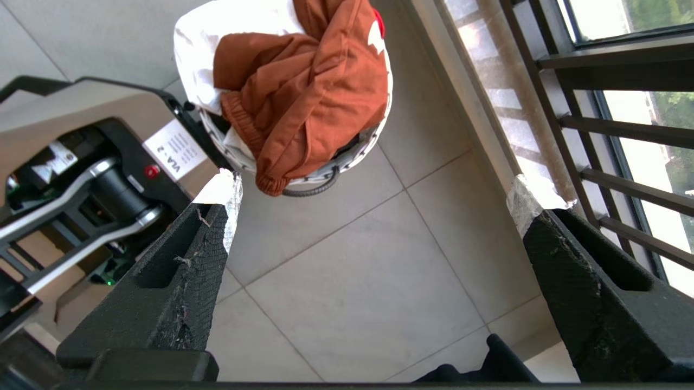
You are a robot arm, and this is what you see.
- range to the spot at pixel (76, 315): 82 cm
